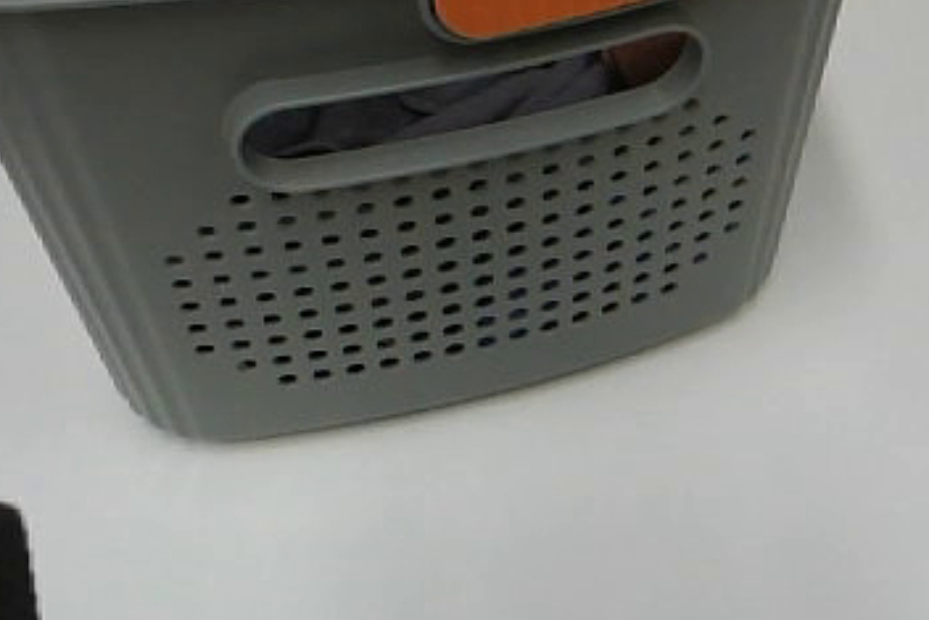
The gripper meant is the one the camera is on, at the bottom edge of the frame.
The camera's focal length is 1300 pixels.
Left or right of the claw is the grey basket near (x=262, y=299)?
Left

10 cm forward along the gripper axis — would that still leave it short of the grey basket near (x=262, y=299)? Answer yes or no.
Yes

